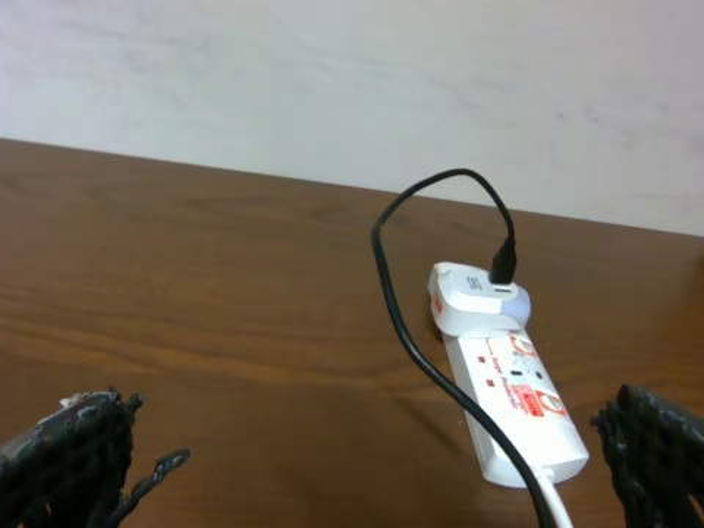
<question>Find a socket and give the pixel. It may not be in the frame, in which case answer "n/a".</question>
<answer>(522, 395)</answer>
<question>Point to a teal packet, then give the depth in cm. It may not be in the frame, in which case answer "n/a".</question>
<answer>n/a</answer>
